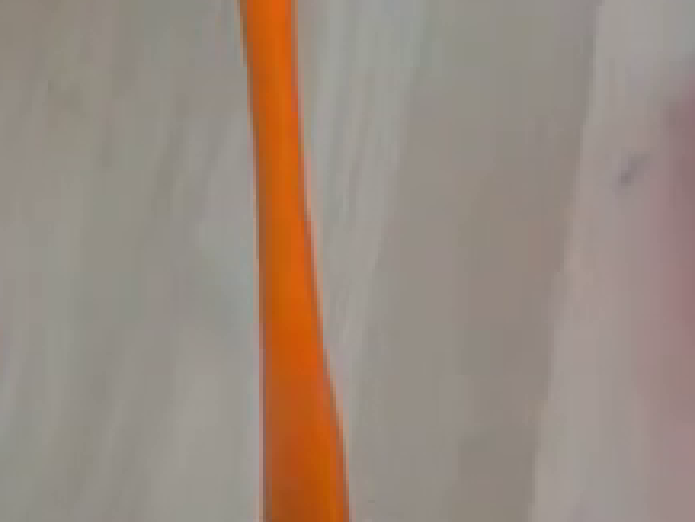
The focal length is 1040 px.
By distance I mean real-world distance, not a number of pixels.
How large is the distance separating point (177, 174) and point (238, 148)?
0.056 ft

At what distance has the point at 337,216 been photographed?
26.7 centimetres

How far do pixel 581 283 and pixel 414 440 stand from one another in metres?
0.06

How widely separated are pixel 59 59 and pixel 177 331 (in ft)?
0.25

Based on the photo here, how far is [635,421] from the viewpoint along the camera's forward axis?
0.27 m

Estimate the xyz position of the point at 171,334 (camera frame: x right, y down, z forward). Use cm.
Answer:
(-4.3, 1.8, 24.7)

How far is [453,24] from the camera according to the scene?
0.956ft

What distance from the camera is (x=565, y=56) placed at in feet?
0.97

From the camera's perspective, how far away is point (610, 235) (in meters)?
0.28

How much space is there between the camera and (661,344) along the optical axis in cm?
27.6

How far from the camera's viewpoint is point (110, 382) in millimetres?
240

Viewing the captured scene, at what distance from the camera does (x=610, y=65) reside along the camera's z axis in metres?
0.30

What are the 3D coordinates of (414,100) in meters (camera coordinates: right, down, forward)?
(0.016, -0.041, 0.282)

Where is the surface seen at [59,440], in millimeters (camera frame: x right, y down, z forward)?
(-67, 42, 233)

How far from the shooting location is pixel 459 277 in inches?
10.59

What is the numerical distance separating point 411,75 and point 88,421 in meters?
0.12
